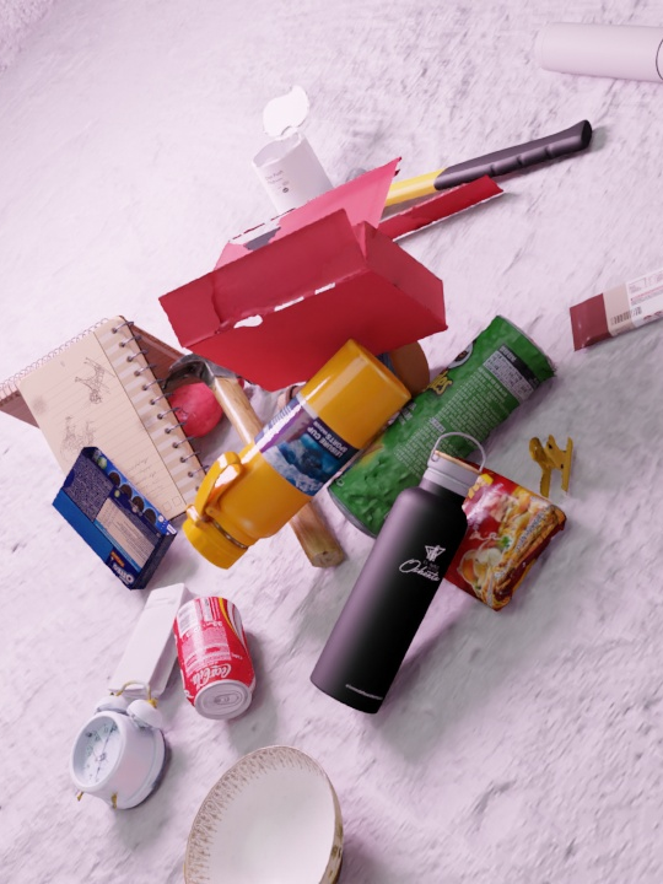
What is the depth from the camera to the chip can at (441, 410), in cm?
99.9
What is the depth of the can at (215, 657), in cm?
102.3
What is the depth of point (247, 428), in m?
1.123
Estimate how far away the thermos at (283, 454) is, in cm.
101.2
